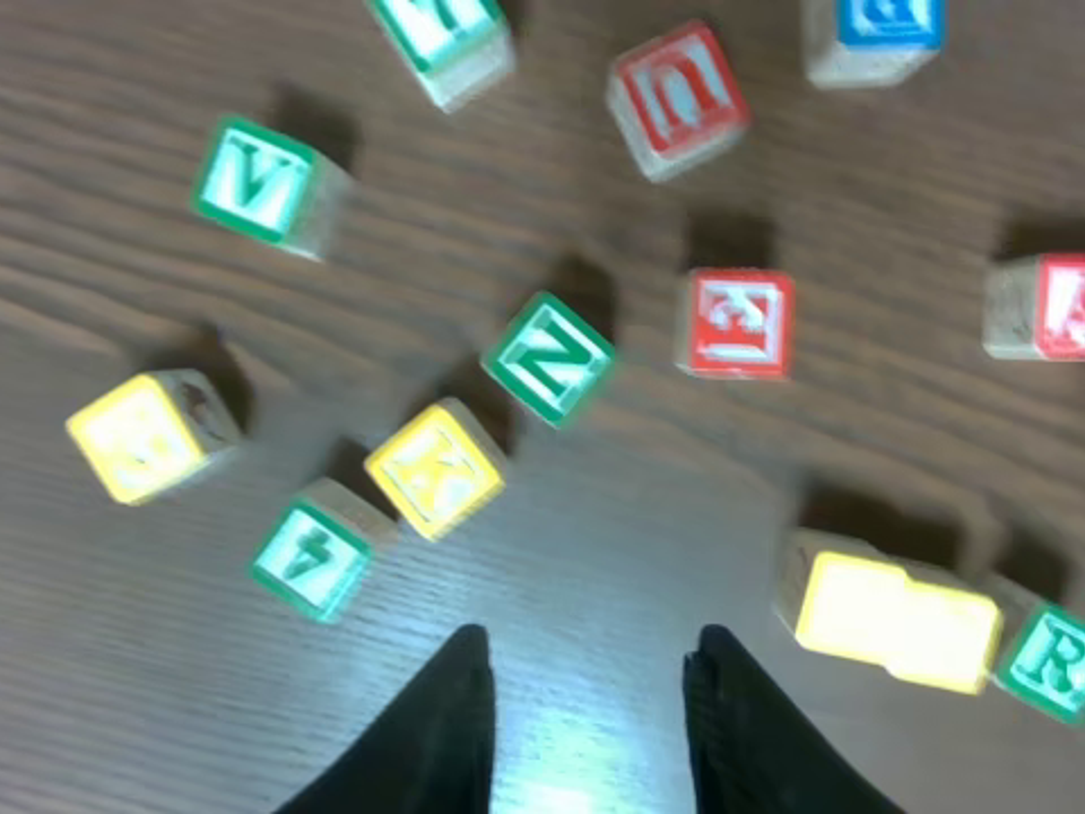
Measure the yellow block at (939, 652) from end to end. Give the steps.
True size ~ 3.2 cm
Edge pixels: (931, 687), (956, 588)
Apparent size = sqrt((956 - 931)**2 + (687 - 588)**2) = 102 px
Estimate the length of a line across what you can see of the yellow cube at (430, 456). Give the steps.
True size ~ 3.2 cm
Edge pixels: (406, 425), (473, 510)
Apparent size = sqrt((473 - 406)**2 + (510 - 425)**2) = 108 px
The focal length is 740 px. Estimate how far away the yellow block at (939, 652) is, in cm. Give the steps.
Depth = focal length * true size / apparent size = 740 * 3.2 / 102 = 23.2 cm
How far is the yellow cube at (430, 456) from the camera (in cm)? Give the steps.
Depth = focal length * true size / apparent size = 740 * 3.2 / 108 = 21.9 cm
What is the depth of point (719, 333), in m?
0.218
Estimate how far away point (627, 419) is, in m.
0.250
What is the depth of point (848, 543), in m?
0.245
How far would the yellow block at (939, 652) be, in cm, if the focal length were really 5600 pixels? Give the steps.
Depth = focal length * true size / apparent size = 5600 * 3.2 / 102 = 175.7 cm
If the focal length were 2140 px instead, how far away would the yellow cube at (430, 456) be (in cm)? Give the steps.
Depth = focal length * true size / apparent size = 2140 * 3.2 / 108 = 63.4 cm
